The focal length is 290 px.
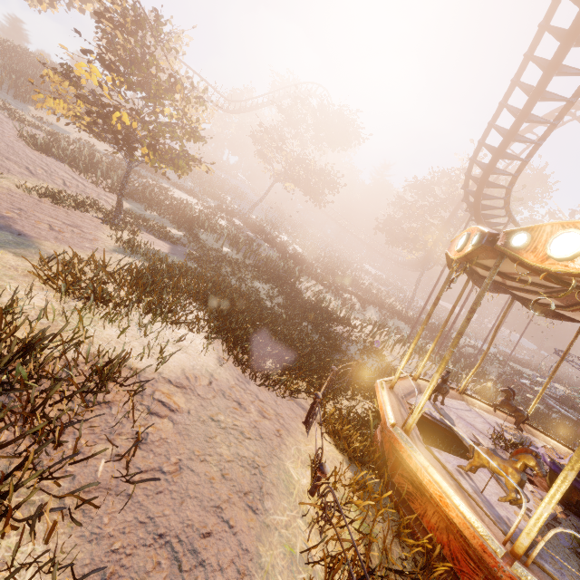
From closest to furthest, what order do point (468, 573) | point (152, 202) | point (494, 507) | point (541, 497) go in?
point (468, 573), point (494, 507), point (541, 497), point (152, 202)

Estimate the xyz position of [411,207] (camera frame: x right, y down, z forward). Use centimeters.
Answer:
(1478, -994, 3516)

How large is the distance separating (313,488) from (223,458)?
1400 millimetres

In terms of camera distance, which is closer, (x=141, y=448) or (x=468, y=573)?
(x=141, y=448)

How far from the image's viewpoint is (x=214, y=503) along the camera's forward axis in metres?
2.94

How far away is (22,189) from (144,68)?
6357mm

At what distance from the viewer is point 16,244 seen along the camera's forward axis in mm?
6043

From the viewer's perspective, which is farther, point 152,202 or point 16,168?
point 152,202

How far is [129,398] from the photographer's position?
353cm

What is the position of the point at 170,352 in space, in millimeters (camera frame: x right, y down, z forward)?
(-2051, 1084, 4992)

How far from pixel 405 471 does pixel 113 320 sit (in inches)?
215

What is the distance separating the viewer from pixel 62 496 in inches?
85.2

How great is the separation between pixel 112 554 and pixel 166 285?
5683 millimetres

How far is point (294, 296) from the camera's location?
54.0 ft

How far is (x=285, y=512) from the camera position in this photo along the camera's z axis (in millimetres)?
3492

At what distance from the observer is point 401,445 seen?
4629 mm

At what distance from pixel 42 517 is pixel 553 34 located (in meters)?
15.8

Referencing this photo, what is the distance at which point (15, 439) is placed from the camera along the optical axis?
2287 mm

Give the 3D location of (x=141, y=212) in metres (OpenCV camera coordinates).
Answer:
(-7.90, -4.13, 15.47)

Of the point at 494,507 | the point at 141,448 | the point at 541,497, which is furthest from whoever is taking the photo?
the point at 541,497

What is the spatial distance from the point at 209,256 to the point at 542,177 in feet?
277

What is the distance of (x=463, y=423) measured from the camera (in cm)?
693

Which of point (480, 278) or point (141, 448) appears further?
point (480, 278)
